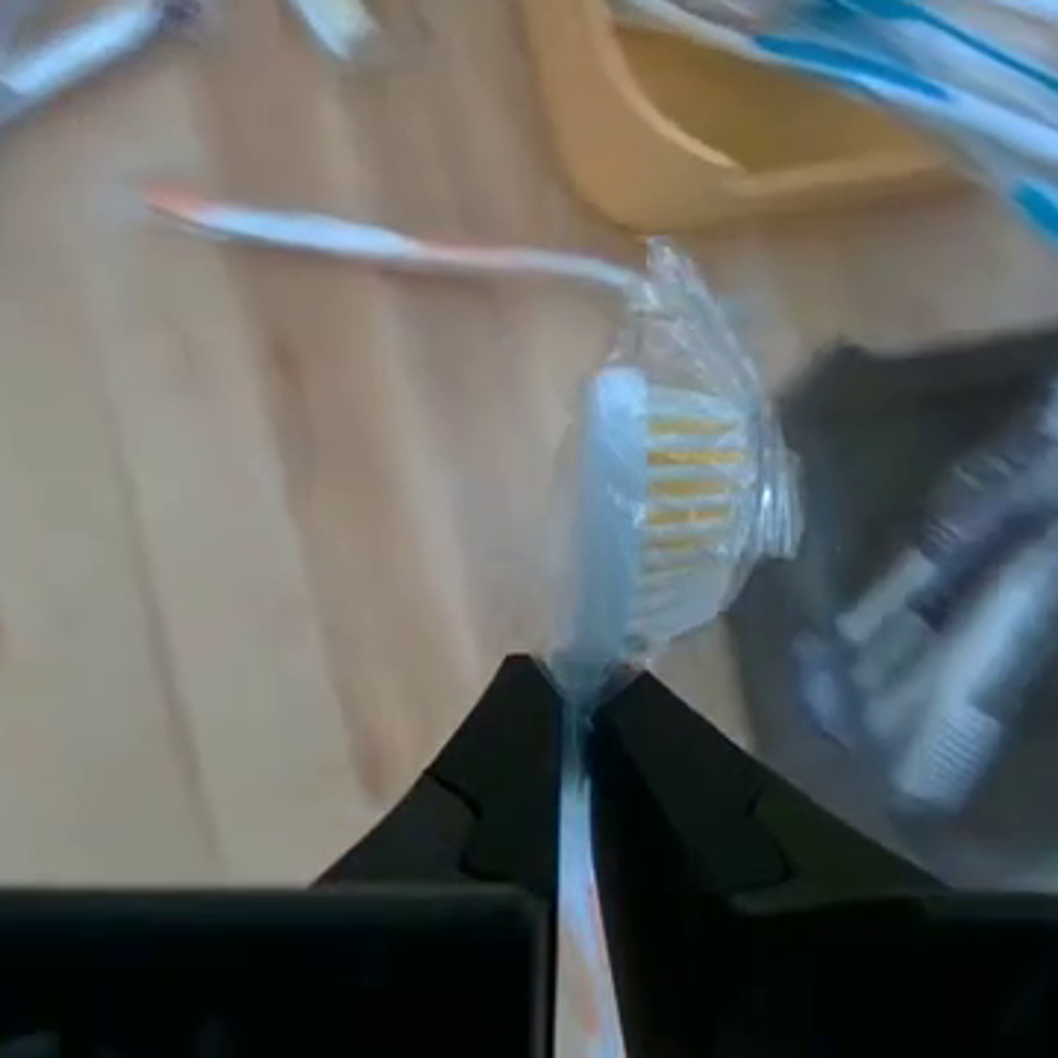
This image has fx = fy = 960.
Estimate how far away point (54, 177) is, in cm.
28.2
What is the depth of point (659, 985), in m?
0.072
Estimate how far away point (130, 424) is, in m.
0.279
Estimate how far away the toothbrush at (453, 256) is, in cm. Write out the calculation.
Real size: about 15.4 cm
Edge pixels: (148, 205), (635, 287)
Apparent size = sqrt((635 - 148)^2 + (287 - 205)^2) = 494 px
Distance from the camera = focal length * real size / apparent size = 960 * 15.4 / 494 = 29.9 cm
